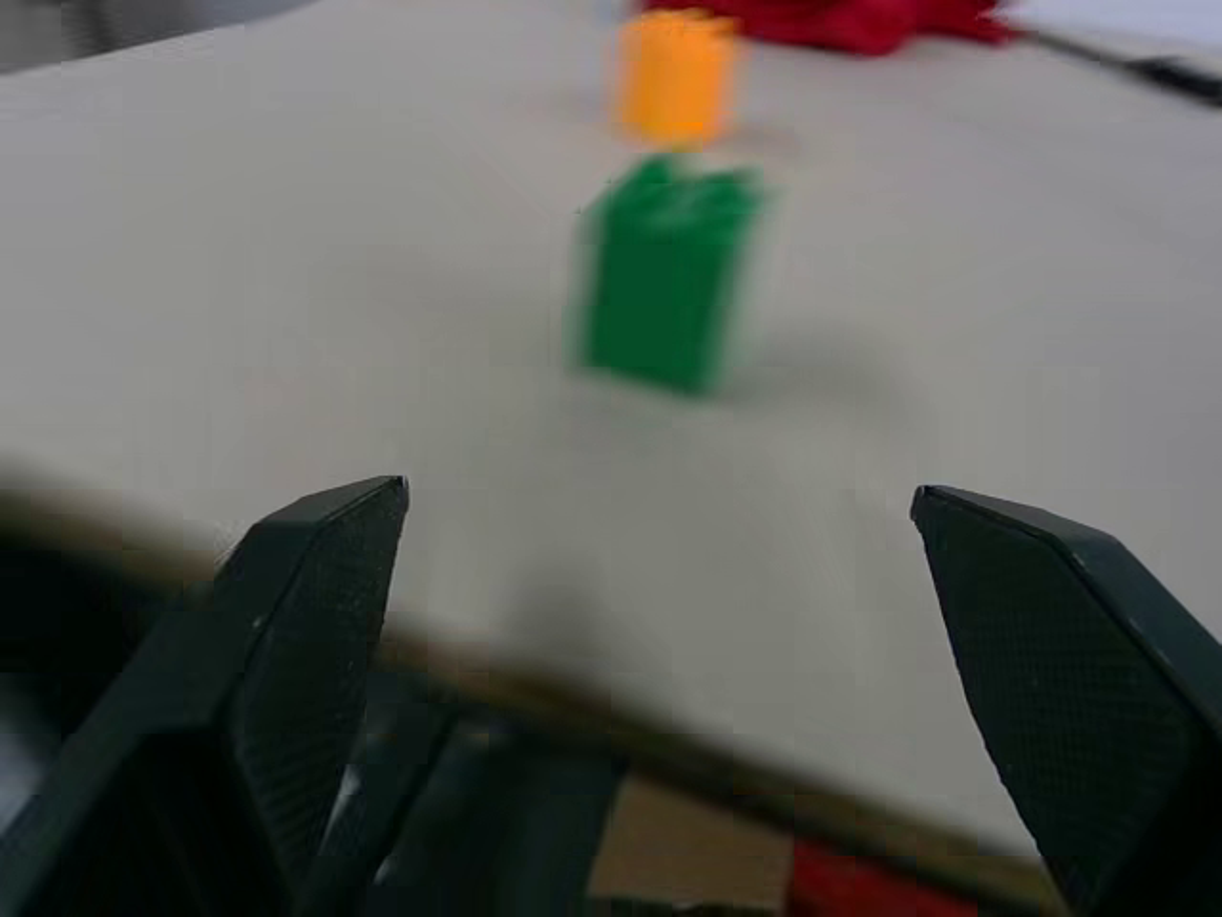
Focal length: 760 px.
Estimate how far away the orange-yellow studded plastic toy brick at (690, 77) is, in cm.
30.5
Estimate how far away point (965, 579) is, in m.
0.090
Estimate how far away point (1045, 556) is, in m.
0.074
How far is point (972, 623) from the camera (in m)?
0.088
